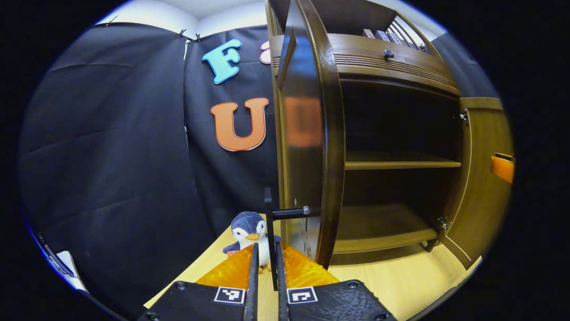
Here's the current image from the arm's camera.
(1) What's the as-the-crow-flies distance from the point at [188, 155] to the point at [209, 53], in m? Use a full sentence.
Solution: The real-world distance between the point at [188, 155] and the point at [209, 53] is approximately 0.671 meters.
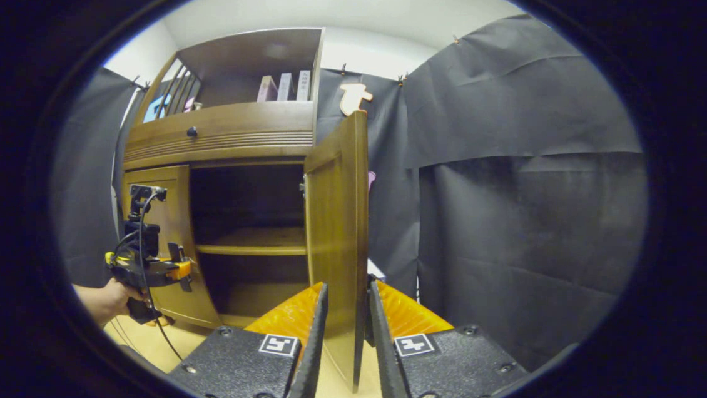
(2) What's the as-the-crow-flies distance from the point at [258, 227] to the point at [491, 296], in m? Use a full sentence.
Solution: The real-world distance between the point at [258, 227] and the point at [491, 296] is approximately 0.842 meters.
